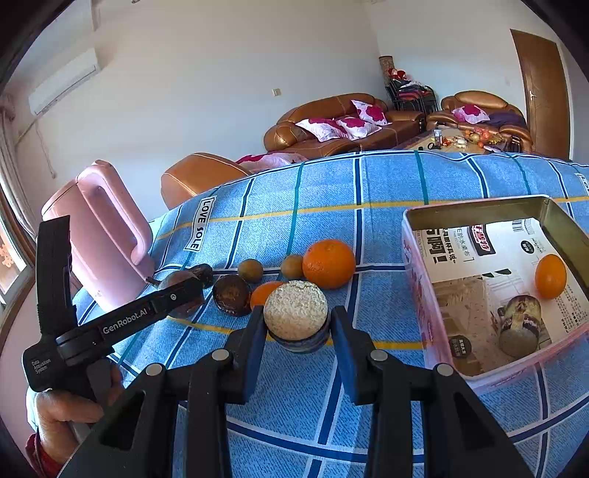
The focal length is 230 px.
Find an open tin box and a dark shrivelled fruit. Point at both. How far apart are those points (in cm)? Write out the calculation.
Open tin box: pixel (416, 272), depth ≈ 14.3 cm
Dark shrivelled fruit: pixel (230, 295), depth ≈ 20.2 cm
Offset across the image ≈ 14.7 cm
Depth offset = 20.2 - 14.3 = 5.9 cm
Distance = √(offset across the image² + depth offset²) = √(14.7² + 5.9²) = 15.8 cm
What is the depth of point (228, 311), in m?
0.197
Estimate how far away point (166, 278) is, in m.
0.177
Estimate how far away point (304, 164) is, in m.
0.299
